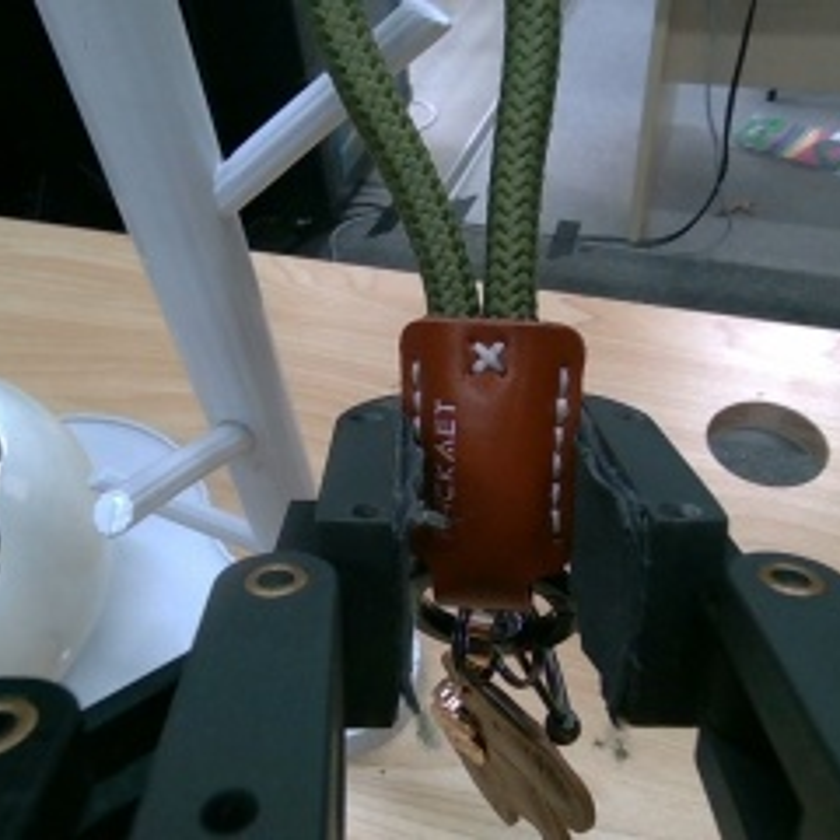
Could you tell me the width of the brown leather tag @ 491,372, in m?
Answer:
Approx. 0.017 m
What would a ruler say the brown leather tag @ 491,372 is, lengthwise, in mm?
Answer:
Approx. 33 mm
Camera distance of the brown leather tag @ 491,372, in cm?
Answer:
Approx. 8.3 cm
